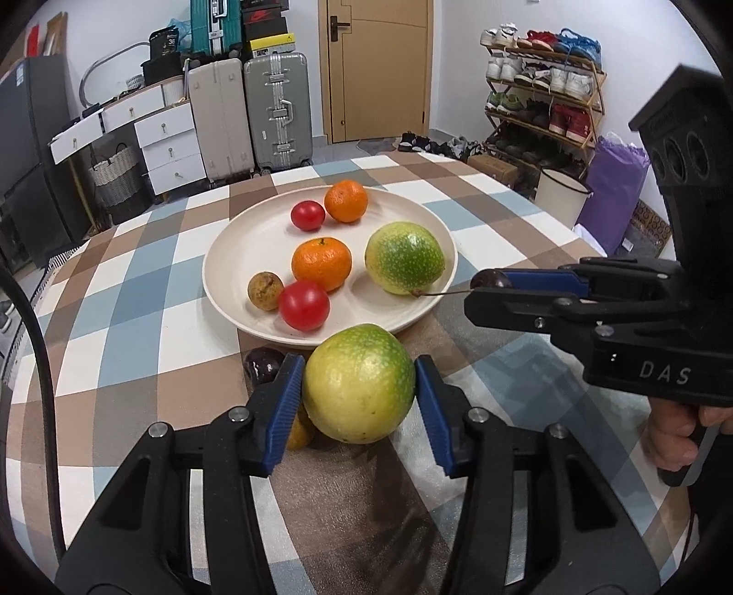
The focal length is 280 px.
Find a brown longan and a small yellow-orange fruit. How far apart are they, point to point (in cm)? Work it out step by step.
Brown longan: at (265, 290), depth ≈ 20.5 cm
Small yellow-orange fruit: at (300, 433), depth ≈ 13.6 cm
Offset in the image plane ≈ 8.6 cm
Depth offset = 20.5 − 13.6 = 6.9 cm
Distance = √(offset in the image plane² + depth offset²) = √(8.6² + 6.9²) = 11.0 cm
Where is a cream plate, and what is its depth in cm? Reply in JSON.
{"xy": [228, 256], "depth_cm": 25.8}
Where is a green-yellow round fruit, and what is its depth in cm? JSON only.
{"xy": [360, 384], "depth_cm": 10.6}
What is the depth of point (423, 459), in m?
0.141
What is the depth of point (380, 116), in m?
2.647
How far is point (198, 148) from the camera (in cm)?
155.0
